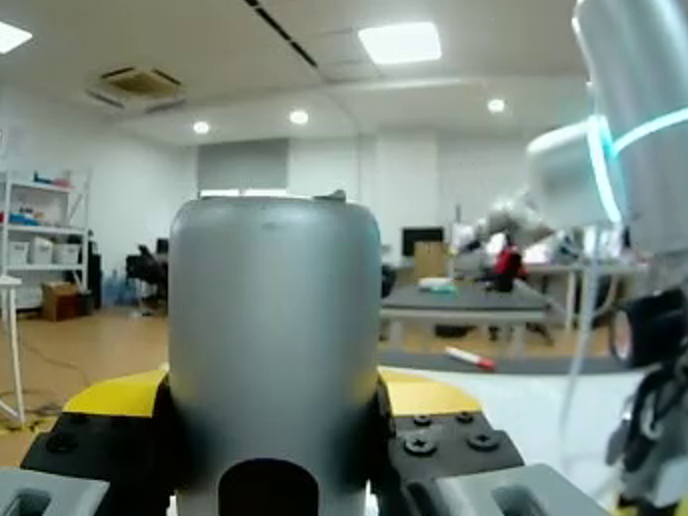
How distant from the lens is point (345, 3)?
2.550 m

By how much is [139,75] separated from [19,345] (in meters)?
2.808

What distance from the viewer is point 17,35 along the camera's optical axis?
7.614 ft

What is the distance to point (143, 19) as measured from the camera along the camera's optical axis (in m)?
2.531

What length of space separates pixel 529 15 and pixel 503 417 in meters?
3.081

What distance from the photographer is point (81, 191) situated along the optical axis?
4.309m

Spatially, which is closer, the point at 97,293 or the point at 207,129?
the point at 97,293

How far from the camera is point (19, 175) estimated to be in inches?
135.51

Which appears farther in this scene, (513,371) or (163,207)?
(163,207)

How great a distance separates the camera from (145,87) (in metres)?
3.840

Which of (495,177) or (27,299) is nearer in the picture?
(27,299)

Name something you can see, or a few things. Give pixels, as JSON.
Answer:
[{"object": "probe", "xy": [275, 357]}]

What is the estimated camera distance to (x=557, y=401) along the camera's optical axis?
1.795 ft

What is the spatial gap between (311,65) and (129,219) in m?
3.154

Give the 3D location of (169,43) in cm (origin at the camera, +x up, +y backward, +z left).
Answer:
(176.1, -295.2, 142.0)

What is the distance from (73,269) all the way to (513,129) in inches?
214.55

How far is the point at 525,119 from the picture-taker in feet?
15.320

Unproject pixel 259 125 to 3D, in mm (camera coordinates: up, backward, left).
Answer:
(1650, -5010, 1043)
